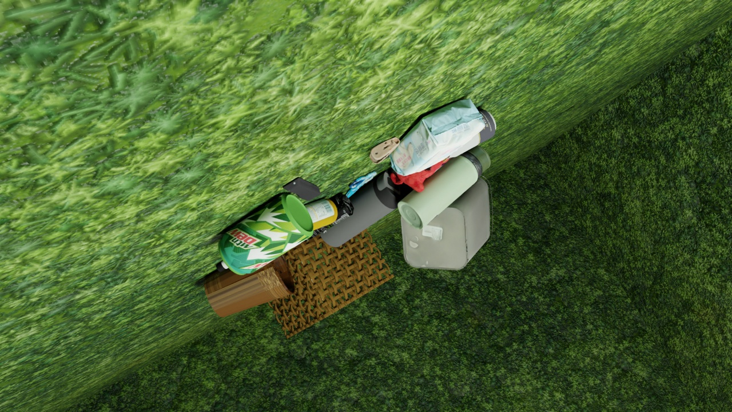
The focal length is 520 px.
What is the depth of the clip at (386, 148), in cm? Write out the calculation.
Edges: (370, 159), (399, 139)
True size across the line of sight ≈ 6.1 cm
Size in the image = √((399 - 370)² + (159 - 139)²) = 35 px
Distance = focal length · true size / size in the image = 520 · 6.1 / 35 = 90.6 cm
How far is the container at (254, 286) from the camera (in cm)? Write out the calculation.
Edges: (207, 299), (290, 271)
True size across the line of sight ≈ 19.8 cm
Size in the image = √((290 - 207)² + (299 - 271)²) = 88 px
Distance = focal length · true size / size in the image = 520 · 19.8 / 88 = 117.0 cm
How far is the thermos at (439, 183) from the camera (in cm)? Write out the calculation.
Edges: (404, 219), (486, 152)
True size across the line of sight ≈ 23.2 cm
Size in the image = √((486 - 404)² + (219 - 152)²) = 106 px
Distance = focal length · true size / size in the image = 520 · 23.2 / 106 = 113.8 cm
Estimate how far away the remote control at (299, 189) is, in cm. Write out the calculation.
Edges: (289, 181), (317, 196)
True size across the line of sight ≈ 5.2 cm
Size in the image = √((317 - 289)² + (196 - 181)²) = 32 px
Distance = focal length · true size / size in the image = 520 · 5.2 / 32 = 84.5 cm
